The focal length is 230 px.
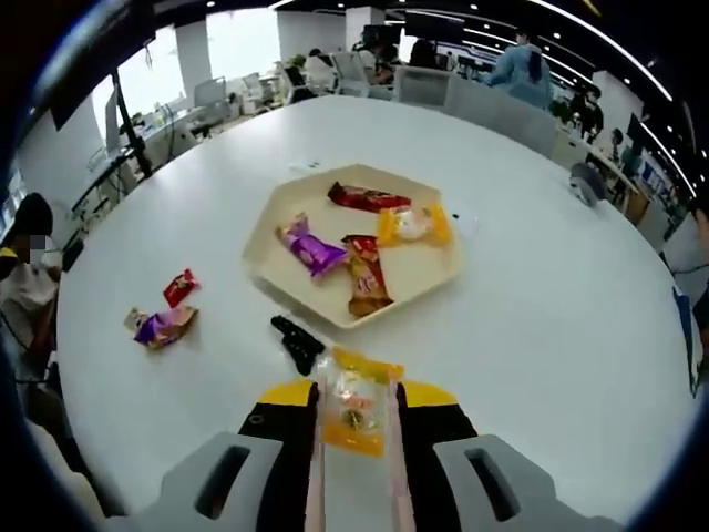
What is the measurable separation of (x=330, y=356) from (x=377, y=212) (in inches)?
6.51

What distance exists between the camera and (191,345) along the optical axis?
0.166 m

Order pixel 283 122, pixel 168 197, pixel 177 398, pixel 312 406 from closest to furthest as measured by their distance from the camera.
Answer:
pixel 312 406 < pixel 177 398 < pixel 168 197 < pixel 283 122

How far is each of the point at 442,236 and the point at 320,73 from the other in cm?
346.1

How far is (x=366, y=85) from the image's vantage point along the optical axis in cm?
150.2

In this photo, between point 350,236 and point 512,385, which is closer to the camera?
point 512,385

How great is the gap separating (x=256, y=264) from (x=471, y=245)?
0.740 feet

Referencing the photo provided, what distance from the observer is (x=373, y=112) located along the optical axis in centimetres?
57.3

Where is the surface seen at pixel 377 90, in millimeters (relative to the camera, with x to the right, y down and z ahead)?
(157, -1544, 1530)

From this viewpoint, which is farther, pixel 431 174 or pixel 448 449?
pixel 431 174

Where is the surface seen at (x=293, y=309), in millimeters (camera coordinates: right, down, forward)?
(-56, 31, 193)

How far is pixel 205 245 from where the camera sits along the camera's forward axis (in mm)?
240

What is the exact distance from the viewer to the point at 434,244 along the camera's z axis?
0.736ft

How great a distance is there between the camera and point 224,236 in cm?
24.9

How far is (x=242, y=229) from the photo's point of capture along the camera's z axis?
25.5cm

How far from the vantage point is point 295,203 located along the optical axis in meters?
0.261

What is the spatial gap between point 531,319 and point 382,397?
0.546 feet

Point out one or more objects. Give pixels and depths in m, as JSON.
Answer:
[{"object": "yellow wrapped candy", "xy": [352, 412], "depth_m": 0.132}, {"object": "beige hexagonal tray", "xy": [304, 205], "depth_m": 0.265}]
